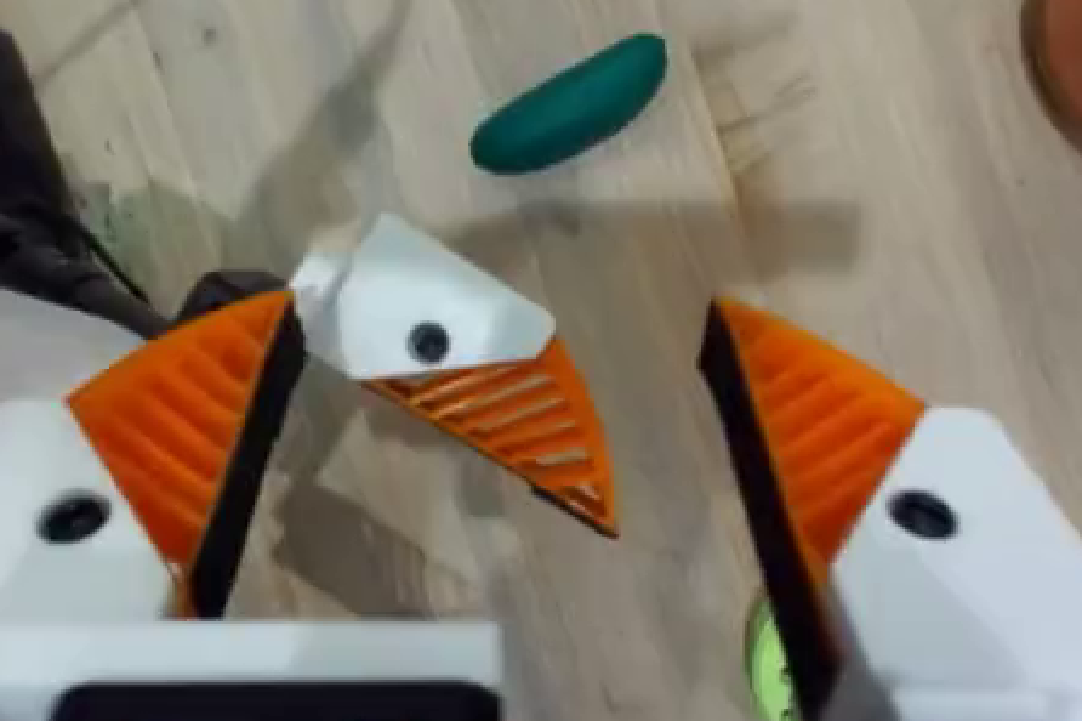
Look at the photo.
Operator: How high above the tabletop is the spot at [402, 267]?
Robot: 7 in.
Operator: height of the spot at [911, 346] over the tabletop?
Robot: 0 in.
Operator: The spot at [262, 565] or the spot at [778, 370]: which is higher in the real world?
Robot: The spot at [778, 370].
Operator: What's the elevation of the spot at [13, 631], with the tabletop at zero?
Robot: 13 in.
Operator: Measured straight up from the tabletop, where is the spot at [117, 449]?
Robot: 12 in.
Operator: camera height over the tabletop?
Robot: 15 in.
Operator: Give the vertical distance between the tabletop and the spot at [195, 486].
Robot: 12 in.
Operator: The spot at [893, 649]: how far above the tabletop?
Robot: 12 in.
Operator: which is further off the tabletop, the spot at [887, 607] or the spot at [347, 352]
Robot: The spot at [887, 607].
